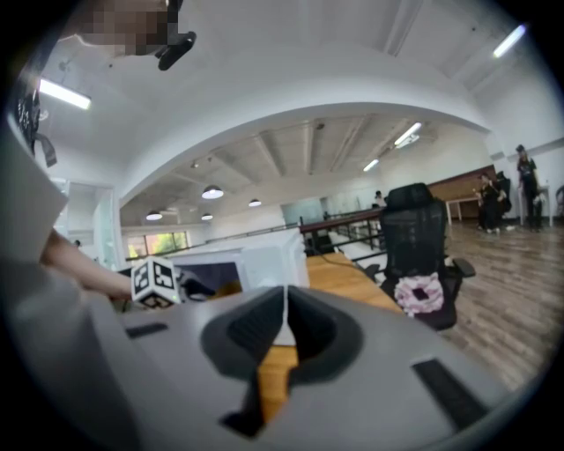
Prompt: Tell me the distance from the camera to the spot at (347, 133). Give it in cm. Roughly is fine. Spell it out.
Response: three hundred fifty-five centimetres

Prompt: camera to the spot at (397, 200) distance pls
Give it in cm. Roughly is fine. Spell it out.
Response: eighty-one centimetres

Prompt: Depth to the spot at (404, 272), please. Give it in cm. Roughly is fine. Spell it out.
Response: seventy-seven centimetres

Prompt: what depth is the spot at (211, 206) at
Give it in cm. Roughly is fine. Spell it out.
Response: five hundred seventy centimetres

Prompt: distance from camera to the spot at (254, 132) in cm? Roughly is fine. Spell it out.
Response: one hundred thirty-five centimetres

